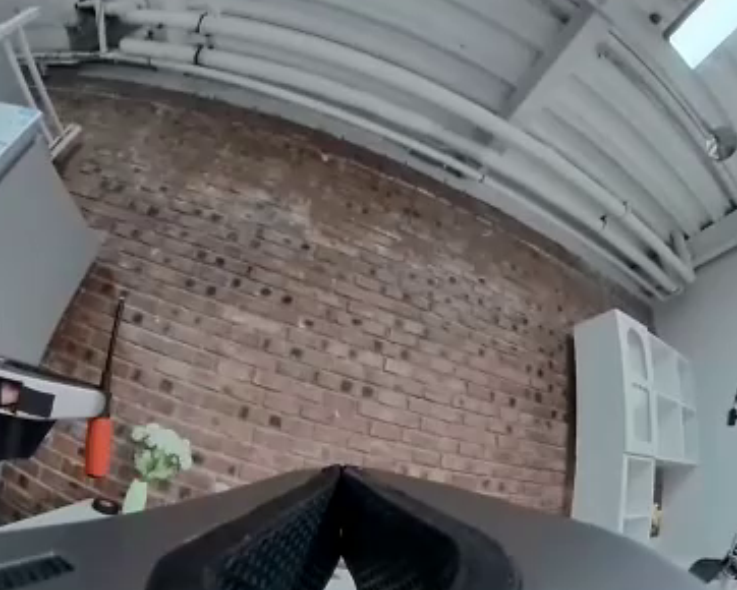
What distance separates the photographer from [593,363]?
1.25 metres

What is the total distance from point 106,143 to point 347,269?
128.5 centimetres

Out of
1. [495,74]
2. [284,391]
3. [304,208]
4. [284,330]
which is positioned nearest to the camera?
[284,391]

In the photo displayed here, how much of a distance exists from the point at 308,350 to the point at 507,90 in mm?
1700

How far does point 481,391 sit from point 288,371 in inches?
30.30

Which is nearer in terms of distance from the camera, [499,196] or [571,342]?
[571,342]

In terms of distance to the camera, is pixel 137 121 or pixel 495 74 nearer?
pixel 137 121

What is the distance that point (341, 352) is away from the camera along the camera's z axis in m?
1.05

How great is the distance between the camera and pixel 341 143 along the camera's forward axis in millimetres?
1525

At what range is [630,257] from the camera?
1670 mm

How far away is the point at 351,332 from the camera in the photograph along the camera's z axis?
109.8 cm

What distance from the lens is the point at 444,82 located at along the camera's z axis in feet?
5.00

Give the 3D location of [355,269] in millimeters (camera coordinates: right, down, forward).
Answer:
(-52, -102, 1218)

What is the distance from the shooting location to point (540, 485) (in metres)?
1.09

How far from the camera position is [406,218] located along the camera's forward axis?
56.41 inches

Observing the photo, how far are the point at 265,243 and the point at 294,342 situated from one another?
1.341 ft

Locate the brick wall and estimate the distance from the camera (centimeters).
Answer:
(365, 314), 114.9 centimeters

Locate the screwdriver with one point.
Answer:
[102,442]

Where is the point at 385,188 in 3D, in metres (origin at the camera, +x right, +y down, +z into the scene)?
(0.087, -0.523, 1.479)
